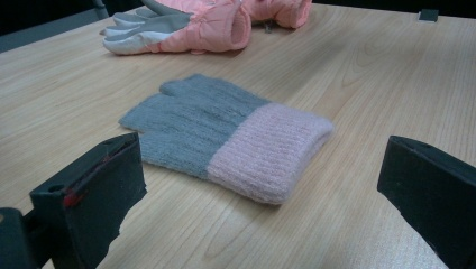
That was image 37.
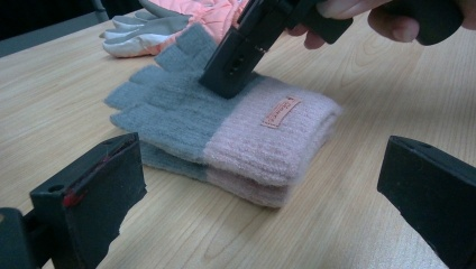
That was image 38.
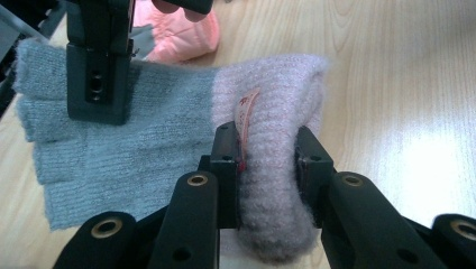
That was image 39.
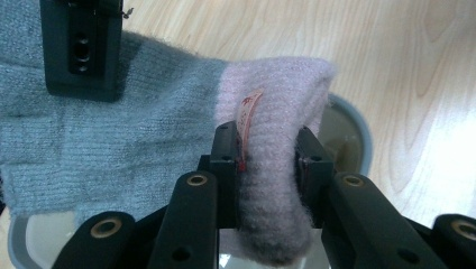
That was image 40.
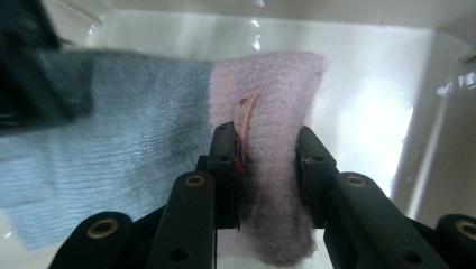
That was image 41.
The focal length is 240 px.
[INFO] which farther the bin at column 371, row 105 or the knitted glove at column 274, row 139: The bin
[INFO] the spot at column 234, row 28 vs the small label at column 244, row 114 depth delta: 5 centimeters
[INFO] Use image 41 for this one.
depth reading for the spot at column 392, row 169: 12 centimeters
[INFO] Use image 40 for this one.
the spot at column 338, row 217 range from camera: 6 centimeters
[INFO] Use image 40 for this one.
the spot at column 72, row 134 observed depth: 12 centimeters
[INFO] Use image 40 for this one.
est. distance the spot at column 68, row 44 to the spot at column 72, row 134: 5 centimeters
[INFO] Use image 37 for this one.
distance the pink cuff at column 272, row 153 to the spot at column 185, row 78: 14 centimeters
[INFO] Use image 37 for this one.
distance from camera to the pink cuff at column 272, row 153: 14 centimeters
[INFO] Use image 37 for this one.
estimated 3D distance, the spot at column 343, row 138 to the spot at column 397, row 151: 10 centimeters
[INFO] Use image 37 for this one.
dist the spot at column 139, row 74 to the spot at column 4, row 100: 15 centimeters
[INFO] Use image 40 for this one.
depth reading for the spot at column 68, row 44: 9 centimeters
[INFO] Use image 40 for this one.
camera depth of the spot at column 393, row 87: 23 centimeters
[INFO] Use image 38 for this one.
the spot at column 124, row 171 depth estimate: 8 centimeters
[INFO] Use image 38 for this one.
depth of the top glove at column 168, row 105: 16 centimeters
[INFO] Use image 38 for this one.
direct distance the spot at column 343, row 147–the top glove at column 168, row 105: 12 centimeters
